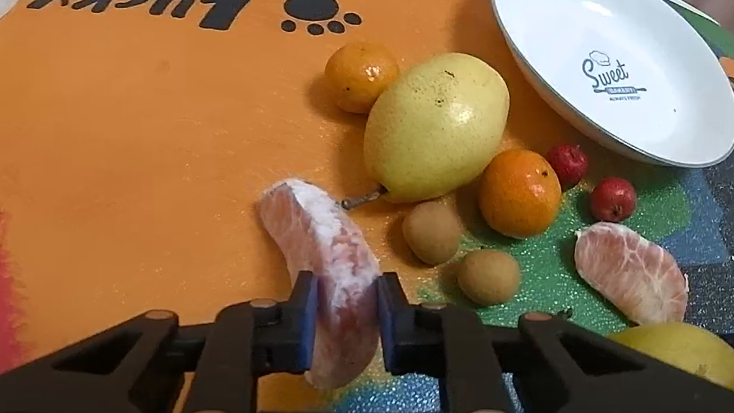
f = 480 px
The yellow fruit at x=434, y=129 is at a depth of 197mm.
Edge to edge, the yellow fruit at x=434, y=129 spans 75mm.
